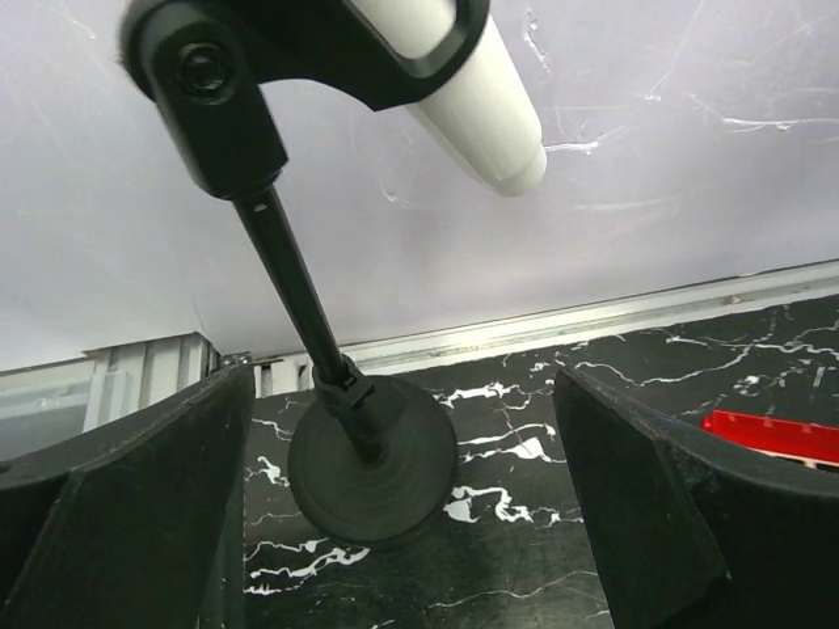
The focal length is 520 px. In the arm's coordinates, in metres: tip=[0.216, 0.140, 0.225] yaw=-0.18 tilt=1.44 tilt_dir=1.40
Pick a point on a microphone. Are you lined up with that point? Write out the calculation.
Microphone: at (458, 79)
Spot straight below the gripper: (426, 519)
Error right in the picture ≈ 0.017 m
Error up in the picture ≈ 0.055 m
Picture right, in the arm's axes = (cos(yaw), sin(yaw)) = (cos(-0.18), sin(-0.18)) = (0.984, -0.179)
Picture up, in the arm's axes = (-sin(yaw), cos(yaw)) = (0.179, 0.984)
Move = error right × picture right + error up × picture up = 0.017 × (0.984, -0.179) + 0.055 × (0.179, 0.984) = (0.027, 0.051) m
Goal = tip + move = (0.216, 0.140) + (0.027, 0.051) = (0.243, 0.191) m
Distance to move = √(0.027² + 0.051²) = 0.058 m
Lined up (within 0.02 m)? 0.058 ≥ 0.02, so no
